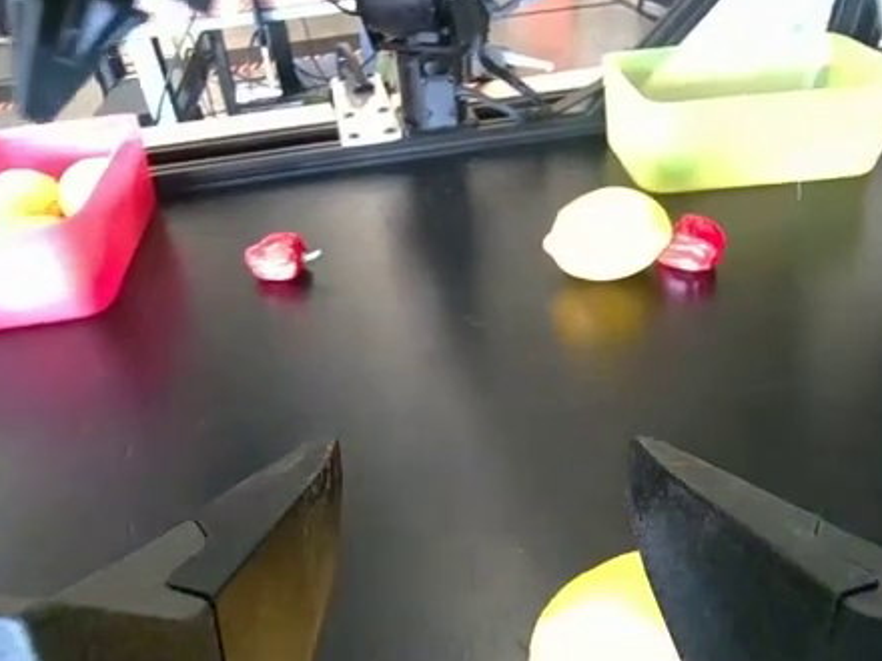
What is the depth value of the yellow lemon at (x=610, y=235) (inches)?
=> I'd say 14.3 inches.
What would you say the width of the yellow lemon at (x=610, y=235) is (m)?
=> About 0.060 meters, judging by the image.
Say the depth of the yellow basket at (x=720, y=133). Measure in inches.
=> About 16.8 inches.
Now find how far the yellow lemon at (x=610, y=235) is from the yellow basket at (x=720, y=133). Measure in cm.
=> Around 13.7 centimeters, point to point.
